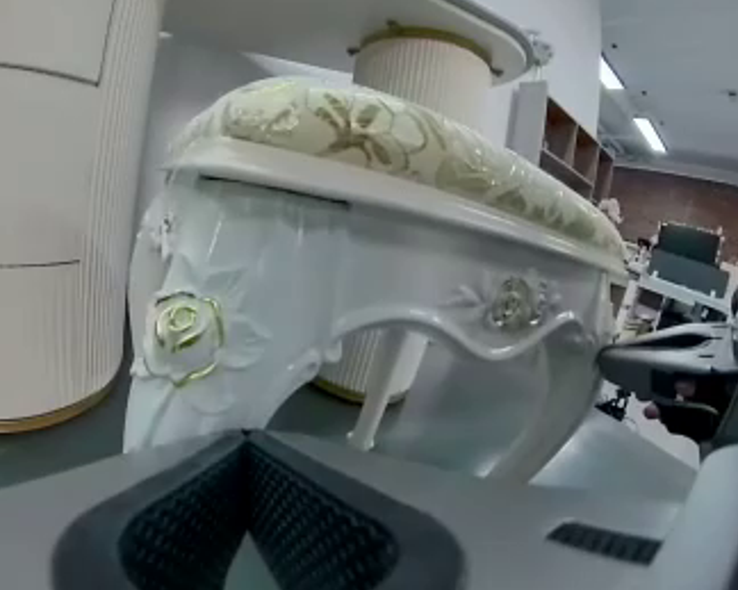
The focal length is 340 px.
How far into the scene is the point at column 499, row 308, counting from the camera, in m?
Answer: 0.190 metres.
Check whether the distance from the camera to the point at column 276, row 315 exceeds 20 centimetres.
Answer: No.
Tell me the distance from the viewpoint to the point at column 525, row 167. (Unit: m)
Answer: 0.163 metres.
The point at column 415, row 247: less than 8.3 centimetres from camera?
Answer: No.
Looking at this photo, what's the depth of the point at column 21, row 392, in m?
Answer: 0.280 metres.
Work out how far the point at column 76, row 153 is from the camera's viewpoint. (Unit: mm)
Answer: 267 millimetres.
